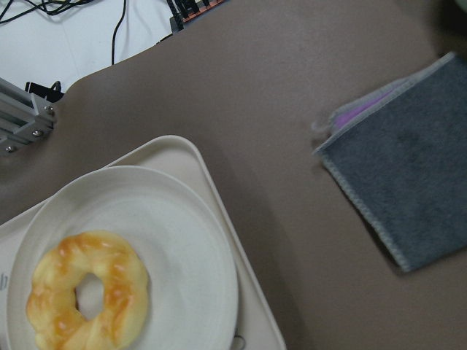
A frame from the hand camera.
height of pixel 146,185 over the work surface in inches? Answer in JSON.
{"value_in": 0.7}

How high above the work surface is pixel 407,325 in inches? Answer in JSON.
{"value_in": 0.0}

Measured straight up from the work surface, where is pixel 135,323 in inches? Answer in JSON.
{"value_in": 0.8}

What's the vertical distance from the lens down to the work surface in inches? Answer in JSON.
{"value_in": 10.5}

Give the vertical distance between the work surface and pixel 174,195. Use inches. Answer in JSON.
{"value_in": 0.7}

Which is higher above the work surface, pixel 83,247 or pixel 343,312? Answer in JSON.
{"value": "pixel 83,247"}

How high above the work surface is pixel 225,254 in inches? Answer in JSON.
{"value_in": 0.7}

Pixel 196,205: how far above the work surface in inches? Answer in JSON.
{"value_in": 0.8}

